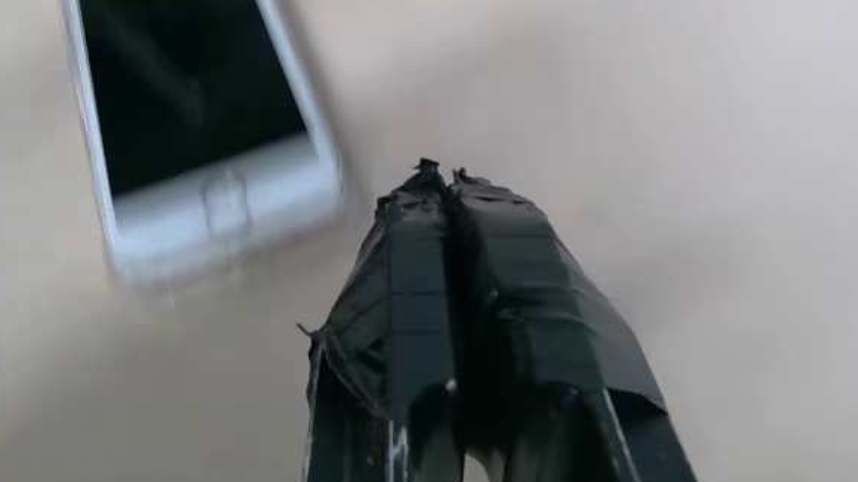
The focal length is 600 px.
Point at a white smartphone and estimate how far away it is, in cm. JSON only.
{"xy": [216, 161], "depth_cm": 14.9}
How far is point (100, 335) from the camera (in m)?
0.133
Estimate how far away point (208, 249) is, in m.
0.139
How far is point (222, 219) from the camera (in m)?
0.142
